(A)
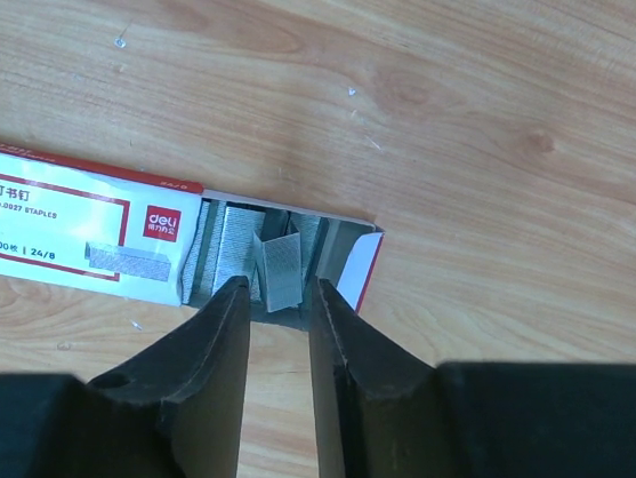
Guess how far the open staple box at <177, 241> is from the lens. 0.147 m
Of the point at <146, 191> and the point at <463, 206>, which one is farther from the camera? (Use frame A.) the point at <463, 206>
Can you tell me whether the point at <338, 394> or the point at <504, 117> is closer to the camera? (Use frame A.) the point at <338, 394>
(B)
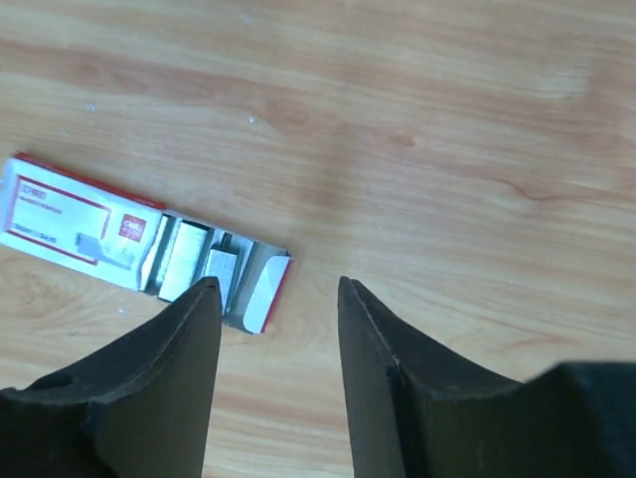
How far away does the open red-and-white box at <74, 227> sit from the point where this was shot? 0.200 m
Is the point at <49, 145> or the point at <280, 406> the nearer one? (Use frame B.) the point at <49, 145>
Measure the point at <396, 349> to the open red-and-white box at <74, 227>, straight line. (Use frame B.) 0.162 m
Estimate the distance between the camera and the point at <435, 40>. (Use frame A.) 0.146 m
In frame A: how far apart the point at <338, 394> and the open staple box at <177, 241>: 0.091 m
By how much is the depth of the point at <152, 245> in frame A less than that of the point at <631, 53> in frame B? 0.056 m
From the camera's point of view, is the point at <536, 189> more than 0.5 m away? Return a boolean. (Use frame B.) false
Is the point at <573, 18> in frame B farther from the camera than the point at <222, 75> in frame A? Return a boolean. true
